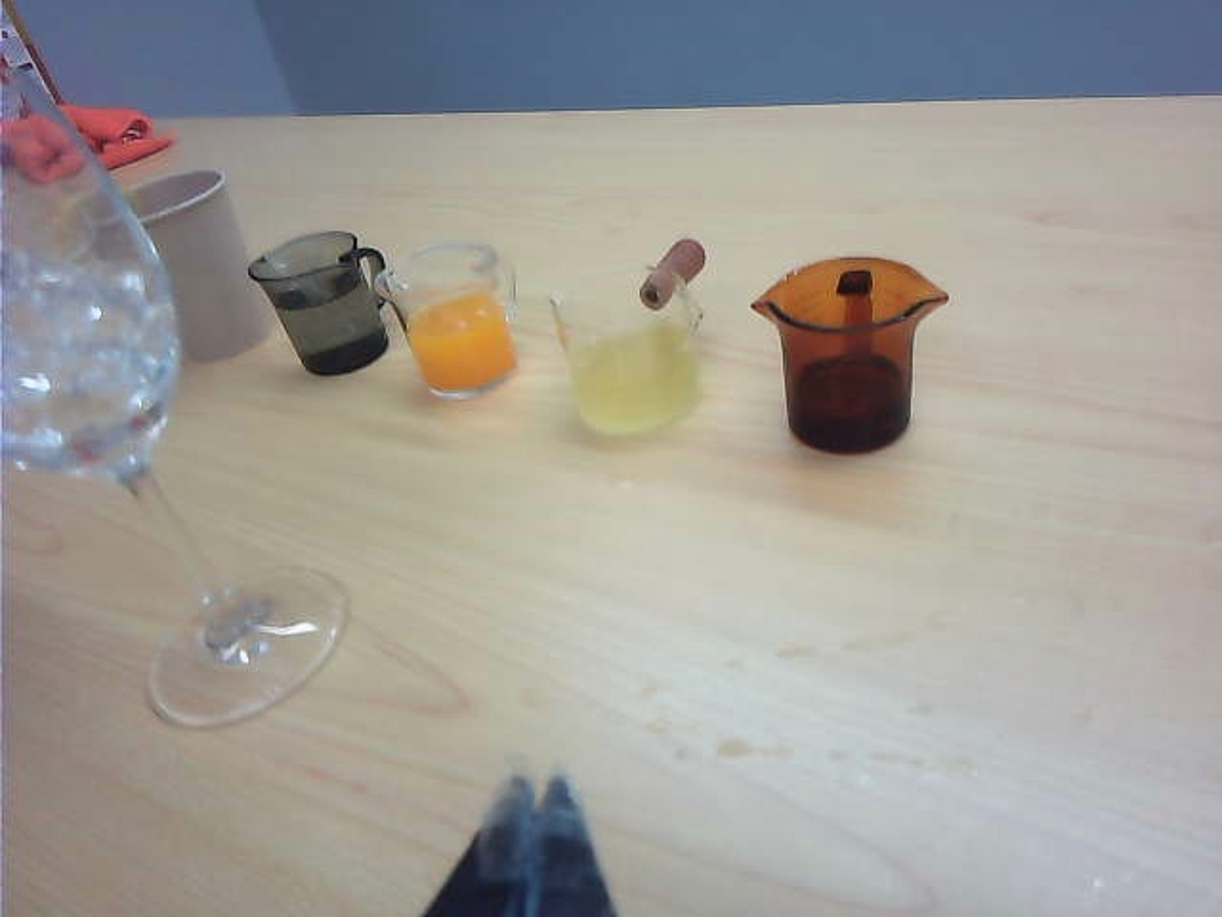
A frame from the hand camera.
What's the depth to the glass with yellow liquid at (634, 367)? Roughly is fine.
38cm

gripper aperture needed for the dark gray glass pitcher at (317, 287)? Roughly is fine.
6cm

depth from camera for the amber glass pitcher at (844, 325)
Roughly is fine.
31cm

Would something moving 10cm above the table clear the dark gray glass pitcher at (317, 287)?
Yes

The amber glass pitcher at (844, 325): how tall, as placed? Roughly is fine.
6cm

